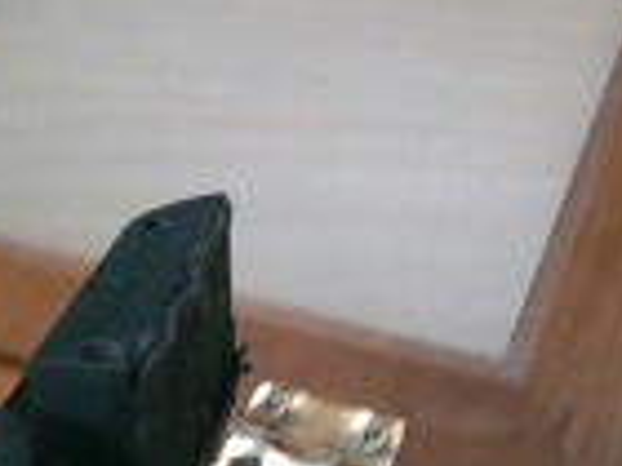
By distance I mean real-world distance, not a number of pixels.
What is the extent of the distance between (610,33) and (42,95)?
152mm

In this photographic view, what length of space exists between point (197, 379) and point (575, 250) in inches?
2.98

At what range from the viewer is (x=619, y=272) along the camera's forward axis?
13.7 cm

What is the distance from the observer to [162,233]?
0.305 feet

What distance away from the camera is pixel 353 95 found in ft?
0.76

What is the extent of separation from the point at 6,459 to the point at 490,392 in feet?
0.25

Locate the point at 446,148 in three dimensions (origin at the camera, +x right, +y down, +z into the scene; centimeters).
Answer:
(3.1, -1.9, 21.3)

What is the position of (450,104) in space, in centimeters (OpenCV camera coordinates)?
(3.3, -3.0, 22.0)

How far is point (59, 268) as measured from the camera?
6.69 inches

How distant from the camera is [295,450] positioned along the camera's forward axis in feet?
0.43

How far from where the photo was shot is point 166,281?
83mm

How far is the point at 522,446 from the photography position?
12.4 centimetres

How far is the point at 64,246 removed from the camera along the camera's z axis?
236 mm

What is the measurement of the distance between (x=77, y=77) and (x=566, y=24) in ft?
0.43

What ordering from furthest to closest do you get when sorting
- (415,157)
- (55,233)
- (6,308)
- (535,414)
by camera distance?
(55,233)
(415,157)
(6,308)
(535,414)

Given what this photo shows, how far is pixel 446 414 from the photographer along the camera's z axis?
0.425 feet

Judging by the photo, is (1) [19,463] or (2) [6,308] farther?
(2) [6,308]

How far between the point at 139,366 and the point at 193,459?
16 mm

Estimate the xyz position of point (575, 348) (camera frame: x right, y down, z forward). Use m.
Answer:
(0.036, 0.016, 0.131)

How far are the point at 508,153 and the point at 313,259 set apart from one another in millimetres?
48

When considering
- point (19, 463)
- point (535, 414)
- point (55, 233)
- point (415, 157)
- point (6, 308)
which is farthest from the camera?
point (55, 233)

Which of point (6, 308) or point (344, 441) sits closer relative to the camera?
point (344, 441)
